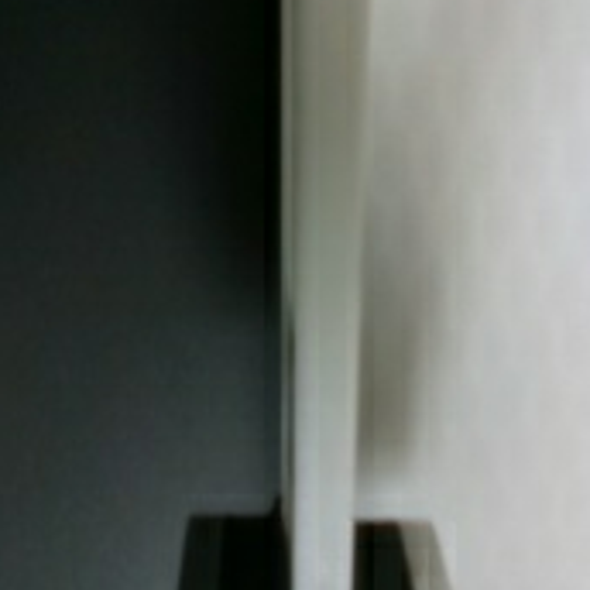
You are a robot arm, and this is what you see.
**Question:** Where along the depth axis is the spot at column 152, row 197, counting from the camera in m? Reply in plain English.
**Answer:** From where the picture was taken, the spot at column 152, row 197 is about 0.088 m away.

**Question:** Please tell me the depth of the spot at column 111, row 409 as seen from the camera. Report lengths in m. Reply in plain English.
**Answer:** Seen from the camera, the spot at column 111, row 409 lies at a depth of 0.097 m.

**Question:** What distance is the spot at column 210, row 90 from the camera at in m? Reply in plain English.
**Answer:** The distance between the lens and the spot at column 210, row 90 is 0.085 m.

